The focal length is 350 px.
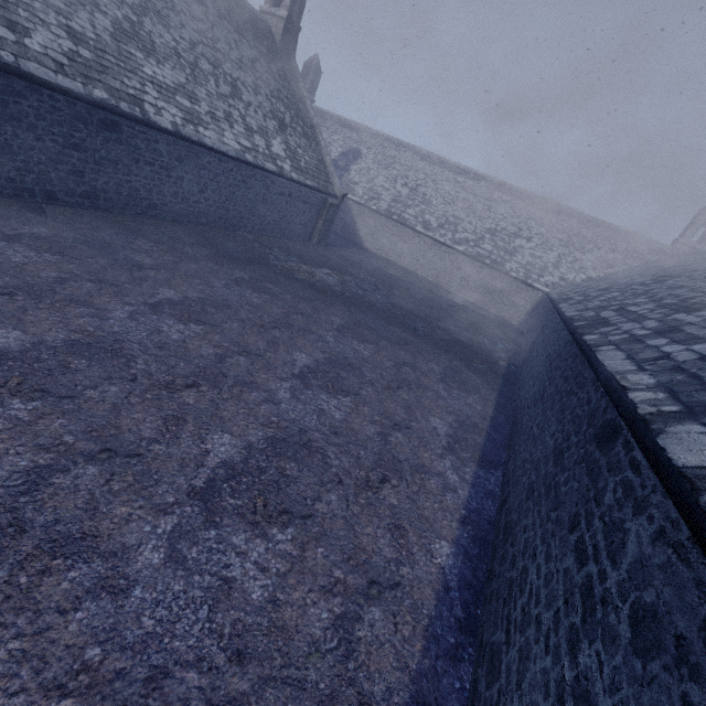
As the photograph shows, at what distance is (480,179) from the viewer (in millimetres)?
30125

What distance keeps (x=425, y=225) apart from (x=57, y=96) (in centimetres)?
2296

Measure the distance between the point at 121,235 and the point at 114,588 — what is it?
9.60 m

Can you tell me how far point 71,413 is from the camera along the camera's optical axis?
4223 mm

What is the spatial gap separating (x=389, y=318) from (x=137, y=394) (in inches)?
386

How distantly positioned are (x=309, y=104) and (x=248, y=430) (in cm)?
2094

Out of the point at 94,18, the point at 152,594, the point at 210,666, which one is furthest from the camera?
the point at 94,18

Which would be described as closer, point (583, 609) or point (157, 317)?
point (583, 609)

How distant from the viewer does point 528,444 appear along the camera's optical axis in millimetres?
6520

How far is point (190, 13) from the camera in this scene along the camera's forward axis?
13.1 metres

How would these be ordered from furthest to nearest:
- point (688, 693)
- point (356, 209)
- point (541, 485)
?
point (356, 209), point (541, 485), point (688, 693)

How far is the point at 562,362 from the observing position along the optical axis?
26.2ft

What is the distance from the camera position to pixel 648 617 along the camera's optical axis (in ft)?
6.66

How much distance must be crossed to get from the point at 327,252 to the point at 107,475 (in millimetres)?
17826

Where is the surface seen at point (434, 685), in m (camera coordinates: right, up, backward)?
(0.75, -3.09, -3.28)

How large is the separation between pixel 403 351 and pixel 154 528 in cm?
835

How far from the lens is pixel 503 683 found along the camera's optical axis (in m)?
2.93

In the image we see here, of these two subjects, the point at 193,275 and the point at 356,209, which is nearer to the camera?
the point at 193,275

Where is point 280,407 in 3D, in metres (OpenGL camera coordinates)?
(-1.22, -0.92, -5.96)

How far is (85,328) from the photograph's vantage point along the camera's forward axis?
18.7 ft

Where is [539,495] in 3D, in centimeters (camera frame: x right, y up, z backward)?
(242, -185, -457)

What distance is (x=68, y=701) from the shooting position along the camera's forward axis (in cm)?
233

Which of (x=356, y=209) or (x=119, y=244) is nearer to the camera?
(x=119, y=244)
